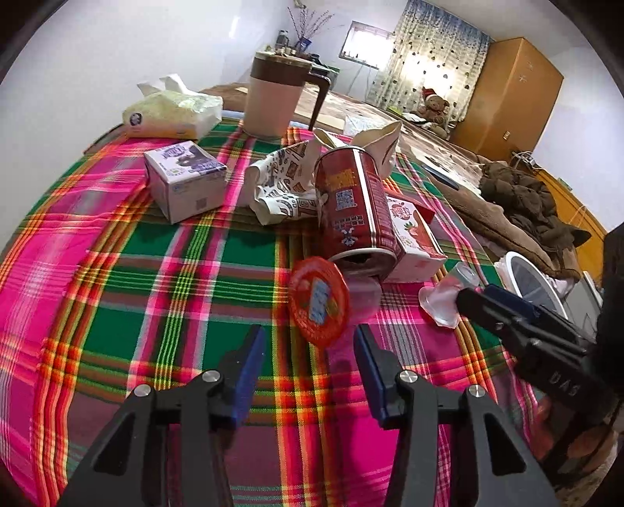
**Question:** Looking at this photo, what's the depth of the tissue pack @ (x=172, y=113) (centimetres)? Digits only.
**Answer:** 22.6

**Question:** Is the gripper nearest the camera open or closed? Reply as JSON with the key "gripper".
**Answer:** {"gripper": "open"}

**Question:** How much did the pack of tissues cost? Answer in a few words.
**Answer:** Can't tell from the photo.

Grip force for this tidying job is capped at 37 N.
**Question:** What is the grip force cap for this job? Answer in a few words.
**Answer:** 37 N

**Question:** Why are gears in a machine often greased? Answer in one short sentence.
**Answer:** Grease reduces friction and wear between the gear teeth.

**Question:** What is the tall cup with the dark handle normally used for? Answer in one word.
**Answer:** Drinking

